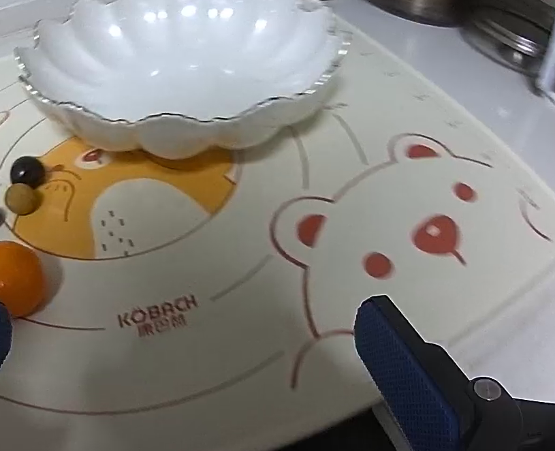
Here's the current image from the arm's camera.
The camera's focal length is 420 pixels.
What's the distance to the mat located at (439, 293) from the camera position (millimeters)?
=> Depth: 254 millimeters.
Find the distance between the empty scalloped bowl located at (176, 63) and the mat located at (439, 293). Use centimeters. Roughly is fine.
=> It's about 33 centimeters.
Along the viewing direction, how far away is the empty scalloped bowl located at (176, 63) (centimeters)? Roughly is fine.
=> 40 centimeters.
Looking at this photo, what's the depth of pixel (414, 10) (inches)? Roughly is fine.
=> Estimated at 22 inches.
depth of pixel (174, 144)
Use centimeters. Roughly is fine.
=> About 26 centimeters from the camera.
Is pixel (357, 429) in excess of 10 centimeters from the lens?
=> yes
